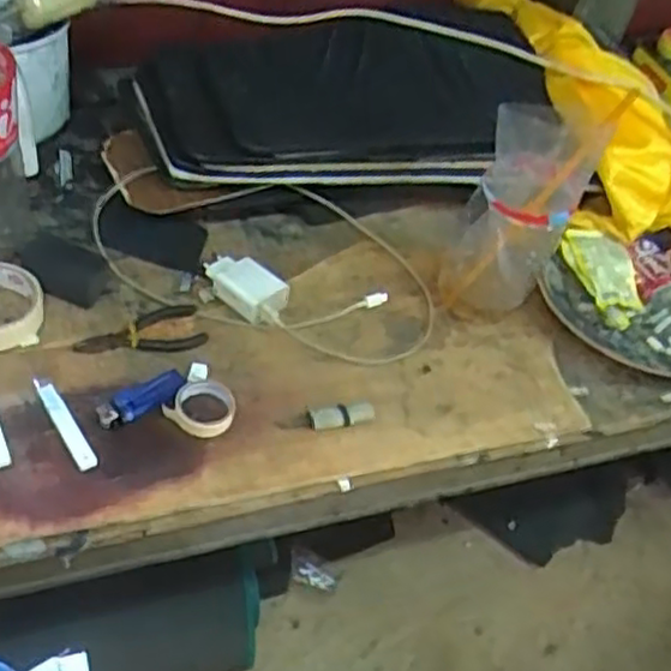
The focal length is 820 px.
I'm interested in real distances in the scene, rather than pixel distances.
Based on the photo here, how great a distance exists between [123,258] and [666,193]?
1.938 feet

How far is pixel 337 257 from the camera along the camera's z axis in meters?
0.826

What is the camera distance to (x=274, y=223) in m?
0.839

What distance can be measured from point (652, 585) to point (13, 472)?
4.314 ft

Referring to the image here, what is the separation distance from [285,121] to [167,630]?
754 mm

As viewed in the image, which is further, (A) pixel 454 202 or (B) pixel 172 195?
(A) pixel 454 202

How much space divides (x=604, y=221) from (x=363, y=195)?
0.838 feet

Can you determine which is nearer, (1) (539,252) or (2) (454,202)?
(1) (539,252)

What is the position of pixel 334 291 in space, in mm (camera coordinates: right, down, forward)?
(-4, -43, 797)

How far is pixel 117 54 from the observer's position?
0.896m

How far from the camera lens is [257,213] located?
82.8 centimetres

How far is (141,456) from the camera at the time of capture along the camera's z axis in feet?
2.056

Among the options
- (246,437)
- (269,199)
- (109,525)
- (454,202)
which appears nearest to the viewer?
(109,525)

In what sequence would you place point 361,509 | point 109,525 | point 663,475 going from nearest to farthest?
1. point 109,525
2. point 361,509
3. point 663,475

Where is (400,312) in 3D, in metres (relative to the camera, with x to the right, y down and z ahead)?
(0.059, -0.022, 0.790)

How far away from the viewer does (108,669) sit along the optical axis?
1158mm

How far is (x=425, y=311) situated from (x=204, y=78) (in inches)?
12.48

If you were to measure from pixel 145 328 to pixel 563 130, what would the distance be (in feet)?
1.254

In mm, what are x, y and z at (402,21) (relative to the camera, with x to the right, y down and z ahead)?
(70, -344, 912)

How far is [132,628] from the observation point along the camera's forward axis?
1158mm

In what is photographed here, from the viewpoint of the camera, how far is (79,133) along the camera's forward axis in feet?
2.840

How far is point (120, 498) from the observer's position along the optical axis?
60.0cm

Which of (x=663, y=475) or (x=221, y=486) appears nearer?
(x=221, y=486)
